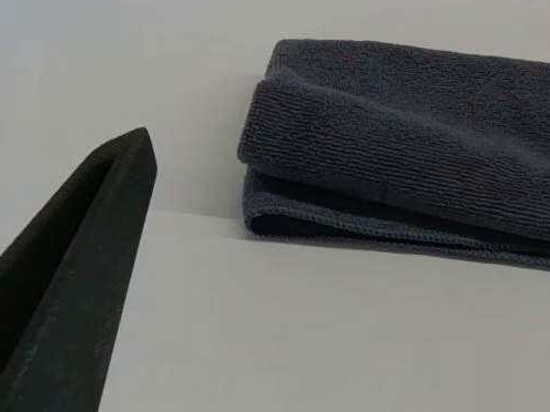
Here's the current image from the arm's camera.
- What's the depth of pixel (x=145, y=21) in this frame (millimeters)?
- ~358 mm.
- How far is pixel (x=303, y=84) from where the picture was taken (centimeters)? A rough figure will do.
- ~26 cm.
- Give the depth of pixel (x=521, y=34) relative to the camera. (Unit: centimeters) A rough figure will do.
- ~36 cm.
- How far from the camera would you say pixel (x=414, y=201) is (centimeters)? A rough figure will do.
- ~24 cm.
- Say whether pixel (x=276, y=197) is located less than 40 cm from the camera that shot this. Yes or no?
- Yes.
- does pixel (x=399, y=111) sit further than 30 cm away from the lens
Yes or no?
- No.
